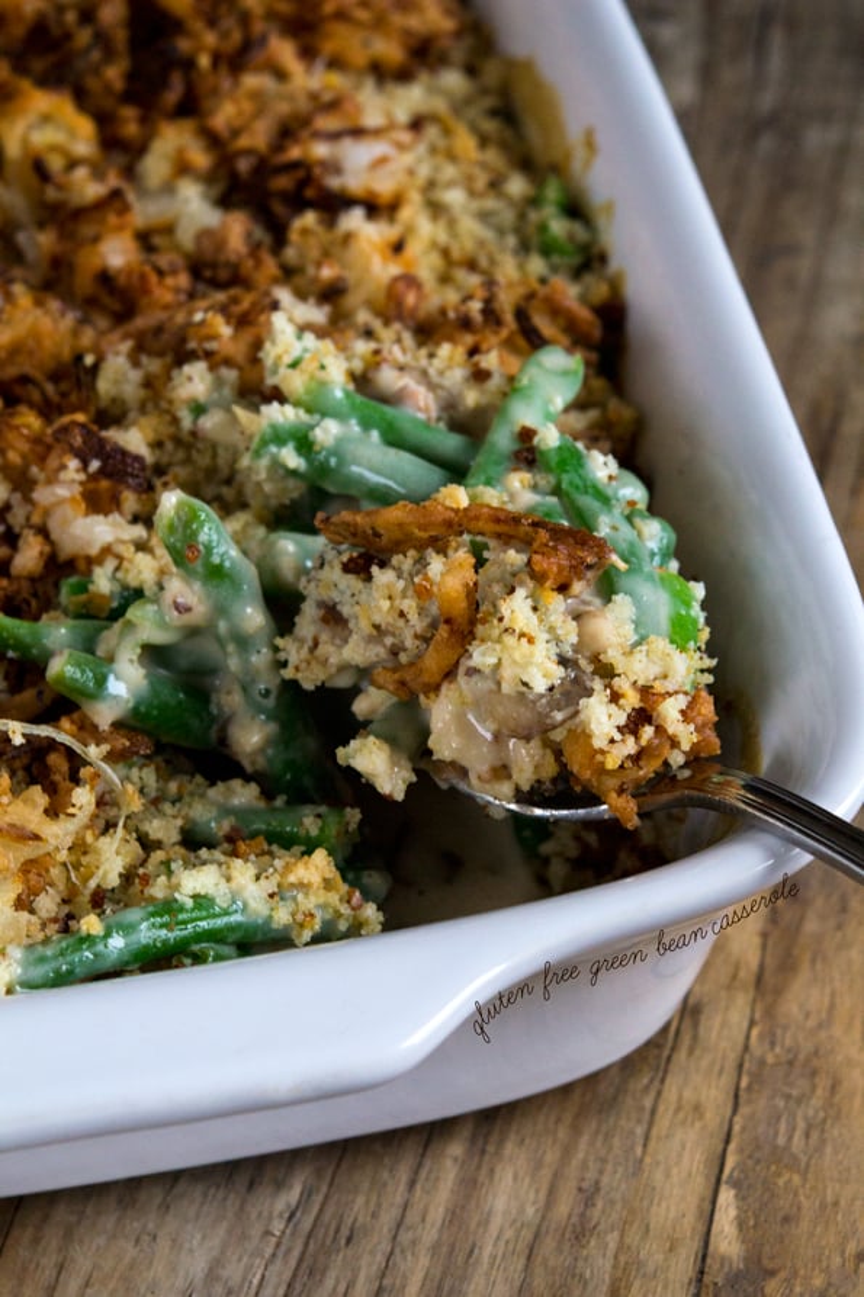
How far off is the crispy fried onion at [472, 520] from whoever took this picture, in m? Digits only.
0.338
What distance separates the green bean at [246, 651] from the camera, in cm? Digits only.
35.6
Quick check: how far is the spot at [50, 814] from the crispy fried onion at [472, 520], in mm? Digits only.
71
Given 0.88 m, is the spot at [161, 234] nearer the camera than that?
yes
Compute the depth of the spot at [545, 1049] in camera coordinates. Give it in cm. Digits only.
36.0
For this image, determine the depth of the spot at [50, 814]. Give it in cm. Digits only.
34.3
